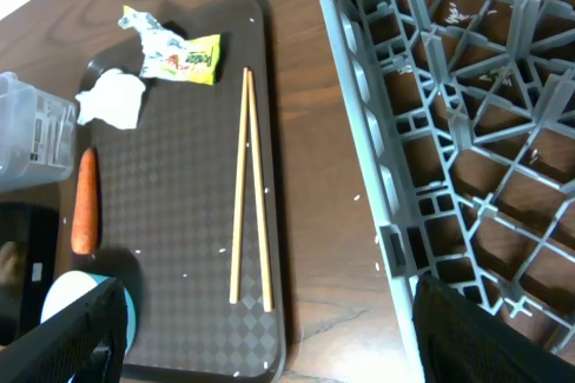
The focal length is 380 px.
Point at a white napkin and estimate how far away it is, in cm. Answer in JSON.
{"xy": [110, 104], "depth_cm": 49.0}
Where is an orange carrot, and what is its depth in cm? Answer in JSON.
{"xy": [84, 239], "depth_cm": 46.3}
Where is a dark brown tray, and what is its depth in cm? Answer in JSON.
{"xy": [210, 339], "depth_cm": 37.9}
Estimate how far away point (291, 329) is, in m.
0.344
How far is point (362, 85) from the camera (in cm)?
27.9
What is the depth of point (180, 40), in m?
0.453
